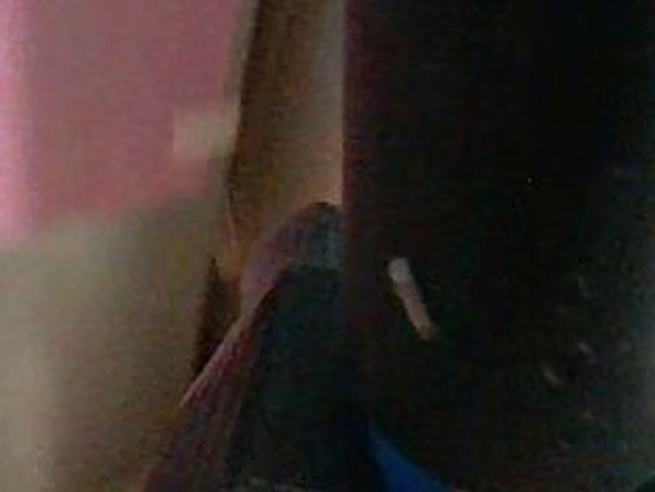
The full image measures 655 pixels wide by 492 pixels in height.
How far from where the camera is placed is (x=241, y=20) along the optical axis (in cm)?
47.2

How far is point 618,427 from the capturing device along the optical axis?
57 mm

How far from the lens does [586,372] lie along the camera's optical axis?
5.4cm

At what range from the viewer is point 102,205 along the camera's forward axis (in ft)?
1.629

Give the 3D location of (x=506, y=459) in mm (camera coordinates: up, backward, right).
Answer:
(-14, -58, 12)

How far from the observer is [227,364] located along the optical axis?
0.227ft

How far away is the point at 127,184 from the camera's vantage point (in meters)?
0.497

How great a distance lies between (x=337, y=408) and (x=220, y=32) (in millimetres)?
413

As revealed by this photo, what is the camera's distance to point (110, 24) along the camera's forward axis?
0.409 meters

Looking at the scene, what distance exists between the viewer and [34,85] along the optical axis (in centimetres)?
41.0

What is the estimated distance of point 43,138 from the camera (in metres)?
0.437

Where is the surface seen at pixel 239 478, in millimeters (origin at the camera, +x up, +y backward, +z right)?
(-16, -59, -6)

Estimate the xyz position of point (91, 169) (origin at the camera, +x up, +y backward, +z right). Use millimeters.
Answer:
(42, -472, -128)
